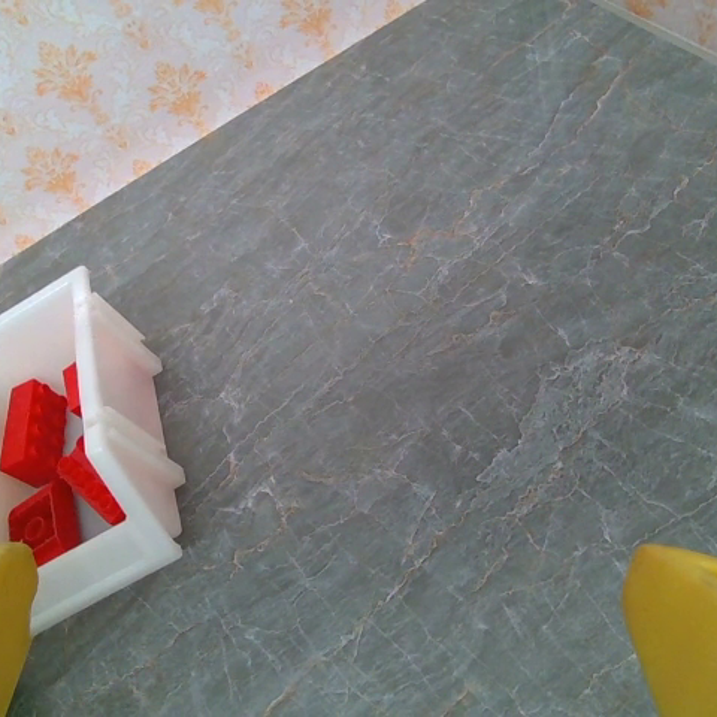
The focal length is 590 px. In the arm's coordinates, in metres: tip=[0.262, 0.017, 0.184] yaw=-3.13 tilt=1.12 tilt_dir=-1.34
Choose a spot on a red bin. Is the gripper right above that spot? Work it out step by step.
Red bin: at (130, 448)
Where the gripper would land: (519, 684)
Gap right in the image ~ -0.164 m
Gap up in the image ~ 0.106 m
Image right, in the arm's axes = (cos(yaw), sin(yaw)) = (cos(-3.13), sin(-3.13)) = (-1.000, -0.012)
Image up, in the arm's axes = (-sin(yaw), cos(yaw)) = (0.012, -1.000)
Move = gap right * image right + gap up * image up = -0.164 * (-1.000, -0.012) + 0.106 * (0.012, -1.000) = (0.165, -0.104) m
Target = tip + move = (0.262, 0.017) + (0.165, -0.104) = (0.427, -0.087) m
Length of the move = sqrt(0.165**2 + (-0.104)**2) = 0.195 m
Lined up (within 0.02 m)? 0.195 >= 0.02, so no
